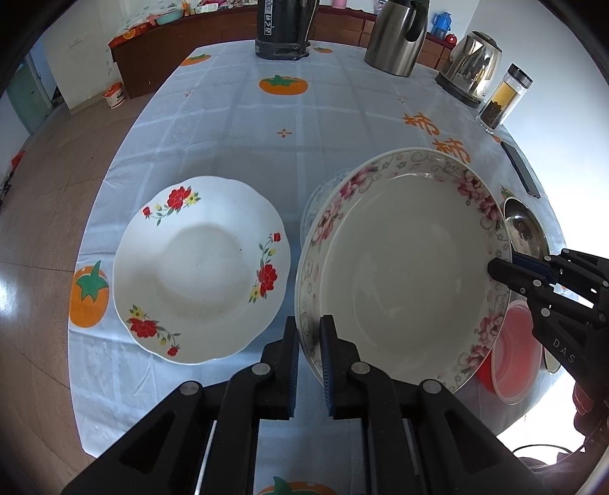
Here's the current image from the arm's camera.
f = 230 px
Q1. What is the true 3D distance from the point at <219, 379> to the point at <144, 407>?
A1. 9.6 centimetres.

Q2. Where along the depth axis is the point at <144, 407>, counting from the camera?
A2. 15.8 centimetres.

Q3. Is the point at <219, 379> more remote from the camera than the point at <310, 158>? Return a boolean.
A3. False

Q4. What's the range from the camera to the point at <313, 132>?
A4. 29.2 centimetres.

